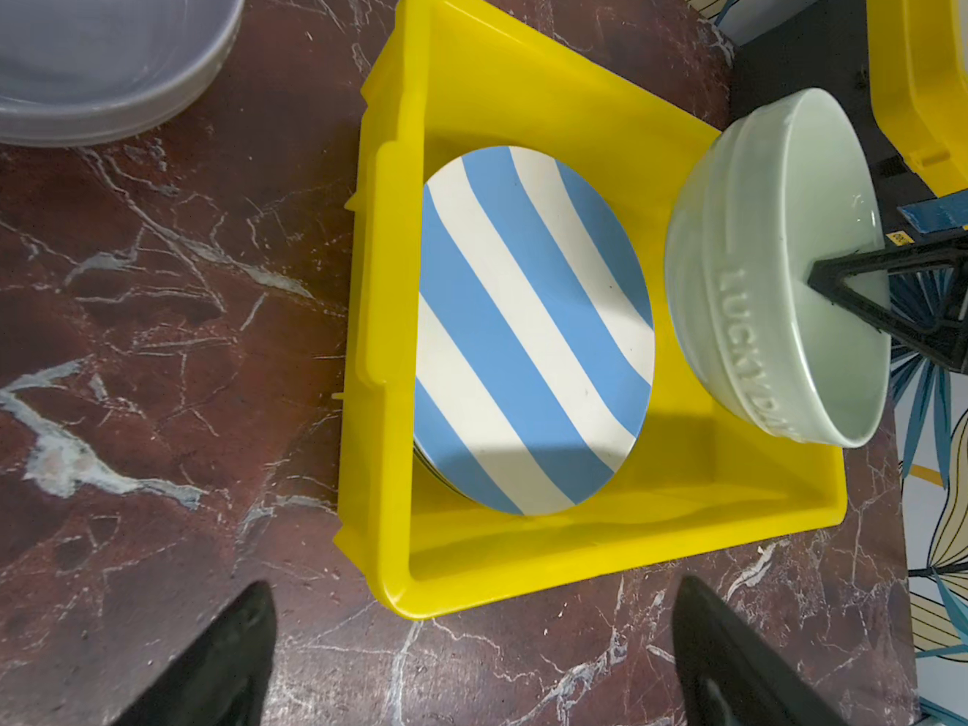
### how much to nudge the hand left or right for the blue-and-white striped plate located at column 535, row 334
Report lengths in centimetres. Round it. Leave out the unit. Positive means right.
4

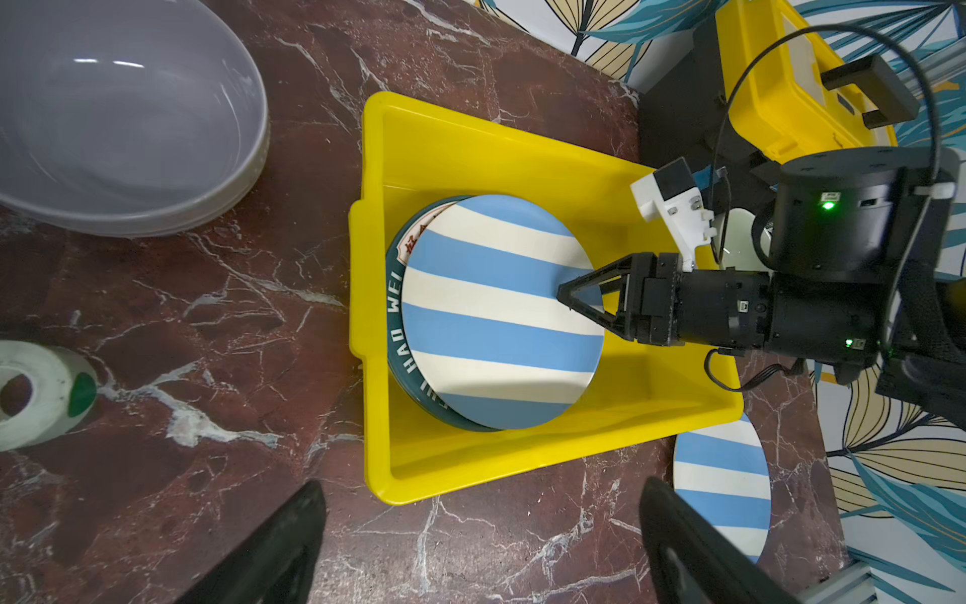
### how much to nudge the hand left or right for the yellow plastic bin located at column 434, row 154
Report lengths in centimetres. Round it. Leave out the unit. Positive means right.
-4

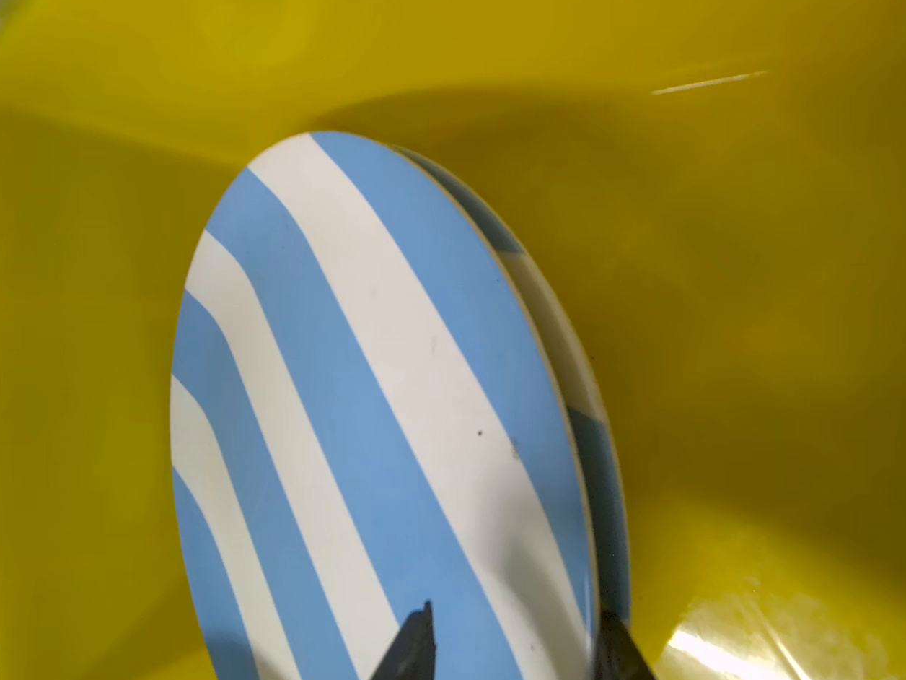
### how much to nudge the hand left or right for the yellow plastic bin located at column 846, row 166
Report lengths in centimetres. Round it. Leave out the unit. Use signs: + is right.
7

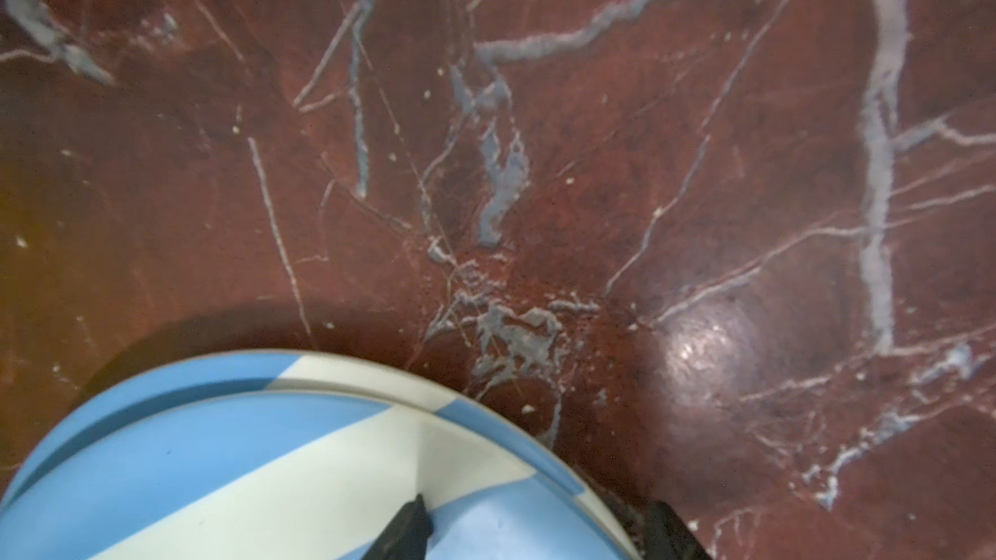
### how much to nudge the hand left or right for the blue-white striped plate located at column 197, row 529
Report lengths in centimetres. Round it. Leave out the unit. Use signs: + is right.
-9

